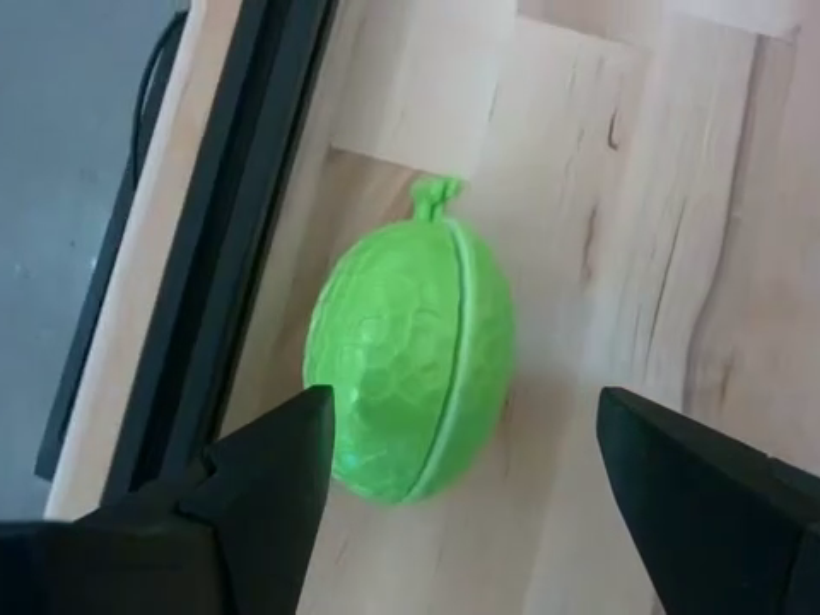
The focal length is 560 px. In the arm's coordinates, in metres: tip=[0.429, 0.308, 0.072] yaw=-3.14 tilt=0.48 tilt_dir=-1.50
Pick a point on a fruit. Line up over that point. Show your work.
Fruit: pixel (410, 385)
Spot straight below the gripper: (467, 407)
Gap right in the picture ≈ -0.012 m
Gap up in the picture ≈ 0.005 m
Picture right, in the arm's axes = (cos(yaw), sin(yaw)) = (cos(-3.14), sin(-3.14)) = (-1.000, -0.002)
Picture up, in the arm's axes = (-sin(yaw), cos(yaw)) = (0.002, -1.000)
Move = gap right * picture right + gap up * picture up = -0.012 * (-1.000, -0.002) + 0.005 * (0.002, -1.000) = (0.012, -0.005) m
Goal = tip + move = (0.429, 0.308) + (0.012, -0.005) = (0.441, 0.303) m
Distance to move = sqrt(0.012^2 + (-0.005)^2) = 0.013 m
Already lined up (within 0.02 m)? 0.013 < 0.02, so yes
